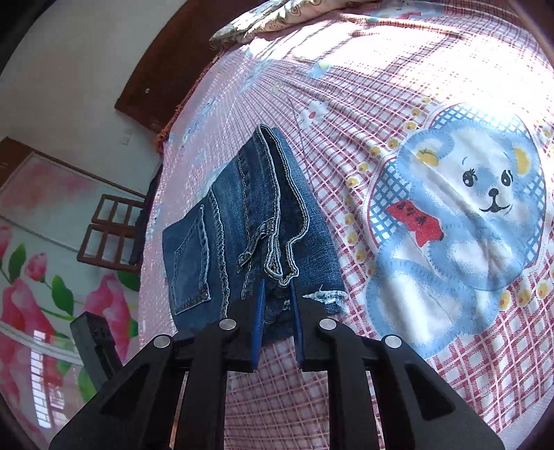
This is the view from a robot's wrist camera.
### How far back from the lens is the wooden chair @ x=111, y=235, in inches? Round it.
approximately 48 in

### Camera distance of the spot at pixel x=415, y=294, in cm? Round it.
approximately 10 cm

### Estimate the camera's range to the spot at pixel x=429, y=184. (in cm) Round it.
approximately 11 cm

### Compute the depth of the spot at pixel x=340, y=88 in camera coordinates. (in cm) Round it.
approximately 21 cm

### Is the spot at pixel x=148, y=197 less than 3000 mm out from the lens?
yep

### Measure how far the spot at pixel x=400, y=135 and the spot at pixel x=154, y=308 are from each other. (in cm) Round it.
approximately 57 cm

